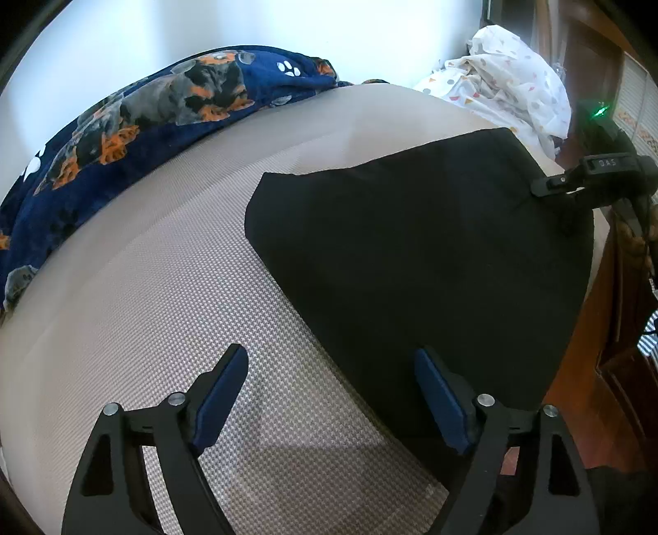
<question>depth check: the spot at pixel <496, 208> vs the spot at pixel <360, 426>, which is farther</question>
<answer>The spot at pixel <496, 208>.</answer>
<question>Compare the depth of the spot at pixel <351, 215> and the spot at pixel <505, 382>. Which is farther?</question>
<answer>The spot at pixel <351, 215>.</answer>
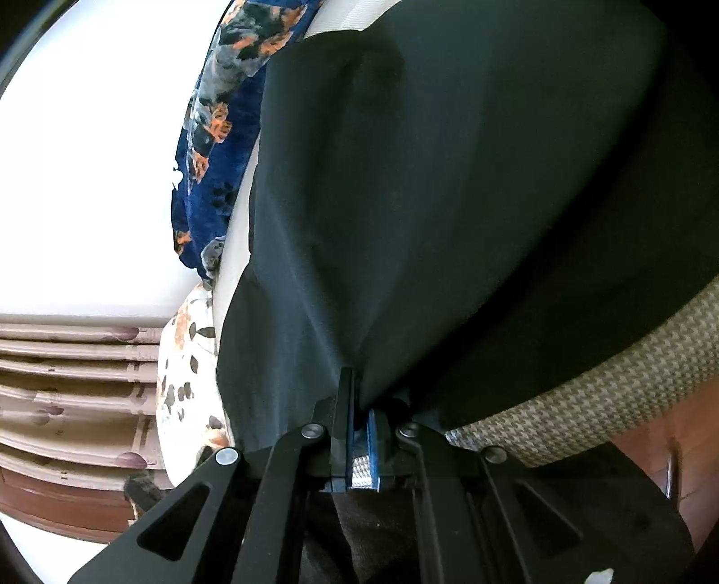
<question>depth check: the spot at pixel <160, 438> vs the spot at pixel <356, 154>, which is farther</question>
<answer>The spot at pixel <160, 438>.</answer>
<question>Compare the depth of the spot at pixel <345, 325> and the spot at pixel <245, 294>. Which is farther?</question>
<answer>The spot at pixel <245, 294>.</answer>
